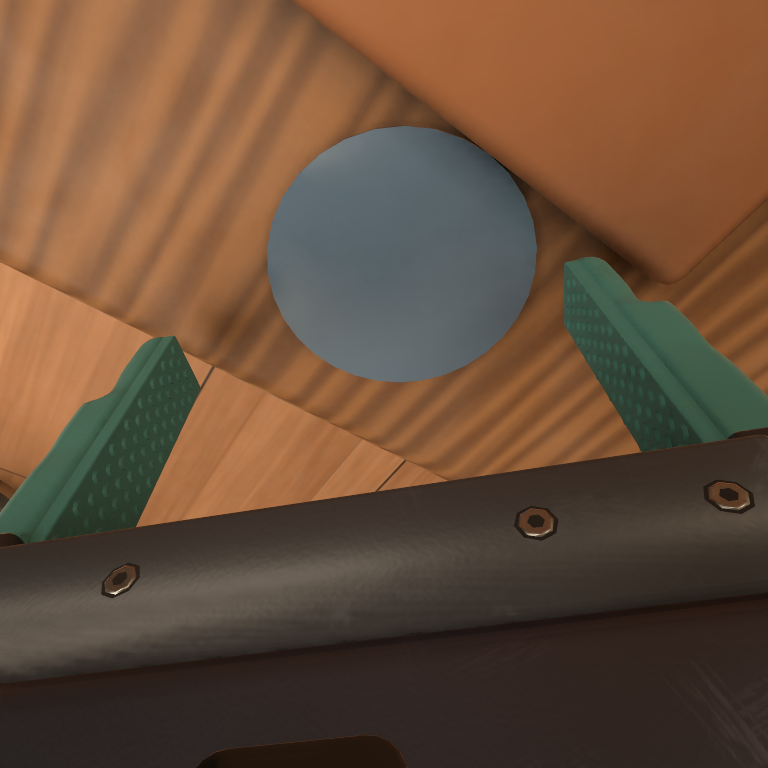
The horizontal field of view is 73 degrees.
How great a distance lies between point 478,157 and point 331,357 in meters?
0.075

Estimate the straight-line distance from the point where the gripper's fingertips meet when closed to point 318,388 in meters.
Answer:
0.040

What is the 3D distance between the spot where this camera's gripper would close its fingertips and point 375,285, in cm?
1.6

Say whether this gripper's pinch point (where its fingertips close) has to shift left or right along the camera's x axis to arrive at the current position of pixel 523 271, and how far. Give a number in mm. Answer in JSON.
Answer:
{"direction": "right", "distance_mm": 46}

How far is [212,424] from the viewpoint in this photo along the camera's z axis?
1250 millimetres

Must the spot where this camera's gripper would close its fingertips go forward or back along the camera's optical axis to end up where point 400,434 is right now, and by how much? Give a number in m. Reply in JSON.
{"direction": "forward", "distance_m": 0.044}

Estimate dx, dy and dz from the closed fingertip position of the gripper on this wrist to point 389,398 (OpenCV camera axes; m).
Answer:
(0.006, 0.021, 0.034)

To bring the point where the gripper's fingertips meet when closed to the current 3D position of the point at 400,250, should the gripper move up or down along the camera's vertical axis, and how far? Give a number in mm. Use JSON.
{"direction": "up", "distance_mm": 23}

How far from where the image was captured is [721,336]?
0.566ft

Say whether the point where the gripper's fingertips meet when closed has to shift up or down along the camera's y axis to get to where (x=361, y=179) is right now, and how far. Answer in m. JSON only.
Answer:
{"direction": "up", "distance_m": 0.039}

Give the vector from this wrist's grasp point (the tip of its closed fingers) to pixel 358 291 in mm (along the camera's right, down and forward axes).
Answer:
(-4, -12, 8)

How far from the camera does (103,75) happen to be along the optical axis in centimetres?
12.7

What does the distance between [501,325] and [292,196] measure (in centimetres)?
7.5

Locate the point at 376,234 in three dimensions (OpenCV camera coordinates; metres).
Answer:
(-0.002, -0.043, 0.149)

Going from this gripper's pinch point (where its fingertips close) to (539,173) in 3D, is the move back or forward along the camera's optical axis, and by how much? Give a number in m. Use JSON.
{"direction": "back", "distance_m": 0.021}

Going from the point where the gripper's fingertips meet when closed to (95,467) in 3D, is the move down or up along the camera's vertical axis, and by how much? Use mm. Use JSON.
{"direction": "down", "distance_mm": 33}

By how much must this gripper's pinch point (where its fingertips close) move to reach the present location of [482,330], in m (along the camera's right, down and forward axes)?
(0.036, -0.001, 0.016)

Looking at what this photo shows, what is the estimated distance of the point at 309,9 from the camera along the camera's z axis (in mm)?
113

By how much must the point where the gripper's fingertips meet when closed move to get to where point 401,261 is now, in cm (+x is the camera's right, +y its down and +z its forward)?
(0.9, -2.0, 0.2)

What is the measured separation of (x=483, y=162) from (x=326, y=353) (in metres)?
0.075
